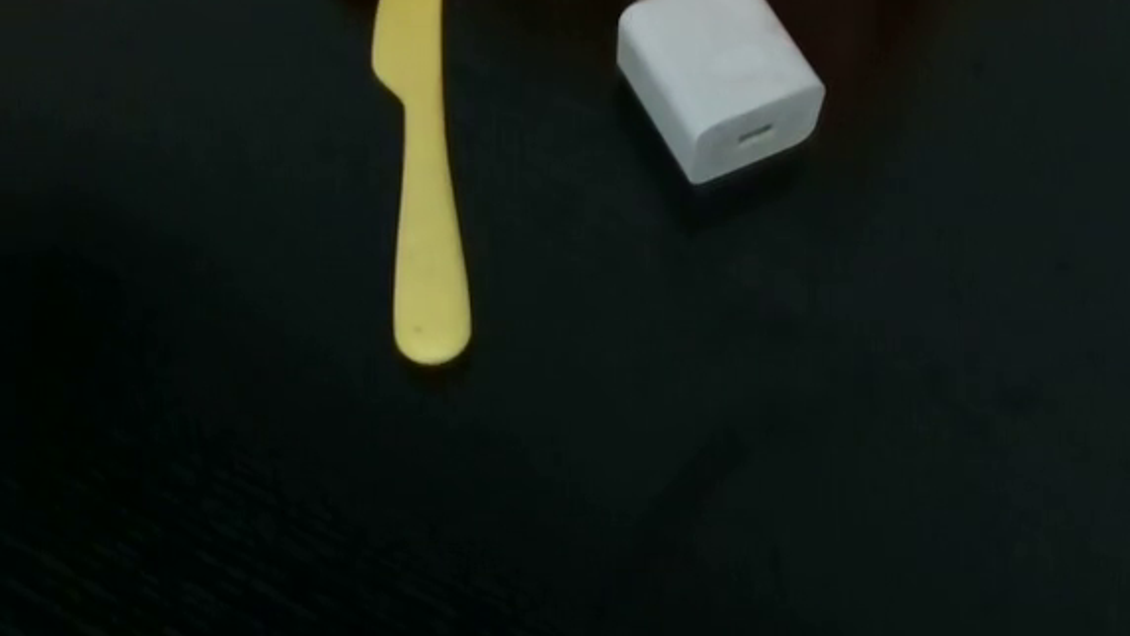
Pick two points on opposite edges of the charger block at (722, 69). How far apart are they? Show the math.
Actual size ≈ 4.9 cm
Endpoints: (648, 115), (785, 31)
Size in the image = √((785 - 648)² + (115 - 31)²) = 161 px
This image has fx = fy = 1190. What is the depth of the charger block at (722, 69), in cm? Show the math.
Distance from the camera = focal length × actual size / size in the image = 1190 × 4.9 / 161 = 36.2 cm
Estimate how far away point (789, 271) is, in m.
0.371
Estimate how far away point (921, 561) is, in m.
0.337
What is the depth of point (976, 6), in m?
0.416
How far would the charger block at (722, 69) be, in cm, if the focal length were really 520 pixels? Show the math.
Distance from the camera = focal length × actual size / size in the image = 520 × 4.9 / 161 = 15.8 cm
